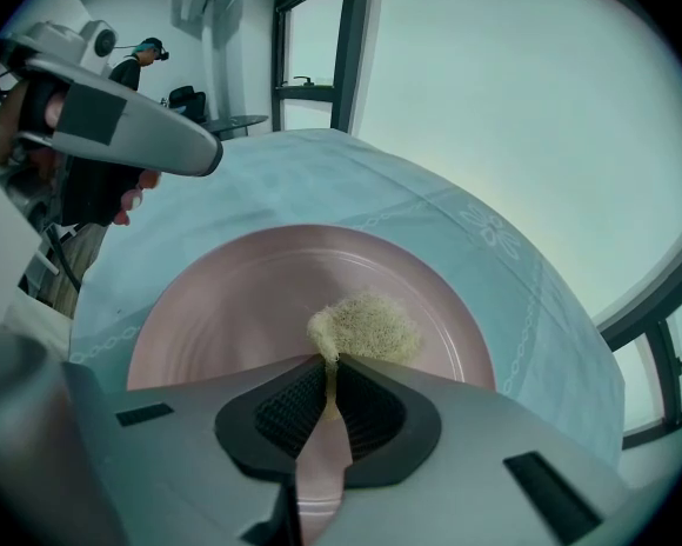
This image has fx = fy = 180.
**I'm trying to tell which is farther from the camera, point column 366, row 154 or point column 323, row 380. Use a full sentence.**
Of point column 366, row 154 and point column 323, row 380, the one farther from the camera is point column 366, row 154.

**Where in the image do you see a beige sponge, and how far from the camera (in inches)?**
column 369, row 328, 5.1 inches

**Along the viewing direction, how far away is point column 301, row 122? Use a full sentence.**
The estimated depth of point column 301, row 122 from the camera is 44.8 inches.

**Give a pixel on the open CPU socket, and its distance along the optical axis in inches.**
I'd need a view that shows the open CPU socket, and this one doesn't.

